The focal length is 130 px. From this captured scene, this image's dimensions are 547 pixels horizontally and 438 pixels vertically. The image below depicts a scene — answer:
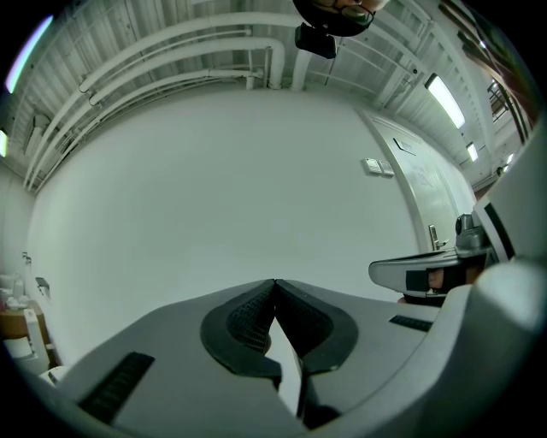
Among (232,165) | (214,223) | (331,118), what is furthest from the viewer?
(331,118)

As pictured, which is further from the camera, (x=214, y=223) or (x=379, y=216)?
(x=379, y=216)

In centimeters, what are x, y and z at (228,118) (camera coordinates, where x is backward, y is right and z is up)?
(-56.2, -23.5, 51.8)

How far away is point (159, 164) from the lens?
1.427 ft

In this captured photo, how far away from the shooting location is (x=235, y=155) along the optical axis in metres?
0.472

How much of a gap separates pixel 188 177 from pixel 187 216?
0.526 ft

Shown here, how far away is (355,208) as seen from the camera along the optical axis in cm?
45.0

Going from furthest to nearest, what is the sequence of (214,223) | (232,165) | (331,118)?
(331,118), (232,165), (214,223)

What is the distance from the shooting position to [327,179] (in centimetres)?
47.9

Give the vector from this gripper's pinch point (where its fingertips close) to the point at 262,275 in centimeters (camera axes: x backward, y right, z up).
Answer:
(-23.0, -3.8, -11.0)

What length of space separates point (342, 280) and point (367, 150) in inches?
27.85

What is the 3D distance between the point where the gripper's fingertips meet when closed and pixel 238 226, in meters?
0.293

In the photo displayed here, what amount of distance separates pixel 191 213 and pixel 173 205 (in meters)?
0.083

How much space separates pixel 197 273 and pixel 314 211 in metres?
0.410

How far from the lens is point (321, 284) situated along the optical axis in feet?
1.132

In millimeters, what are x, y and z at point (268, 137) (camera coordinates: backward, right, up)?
(-528, -21, 360)

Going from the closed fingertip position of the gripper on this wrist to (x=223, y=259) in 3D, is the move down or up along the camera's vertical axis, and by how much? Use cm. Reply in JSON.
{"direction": "down", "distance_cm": 6.7}

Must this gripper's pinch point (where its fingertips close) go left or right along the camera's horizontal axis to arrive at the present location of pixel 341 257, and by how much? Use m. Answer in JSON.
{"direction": "right", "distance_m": 0.211}

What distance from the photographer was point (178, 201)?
0.386 m

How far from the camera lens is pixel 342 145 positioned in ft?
1.881

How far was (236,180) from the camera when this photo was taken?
43.3 centimetres

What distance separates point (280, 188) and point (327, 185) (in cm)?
18.8

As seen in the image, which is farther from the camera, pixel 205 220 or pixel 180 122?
pixel 180 122

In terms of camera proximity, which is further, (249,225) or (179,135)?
(179,135)

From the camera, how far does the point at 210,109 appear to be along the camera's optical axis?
590mm

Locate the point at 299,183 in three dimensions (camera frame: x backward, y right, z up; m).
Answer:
(-0.456, 0.094, 0.122)

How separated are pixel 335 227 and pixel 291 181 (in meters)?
0.224
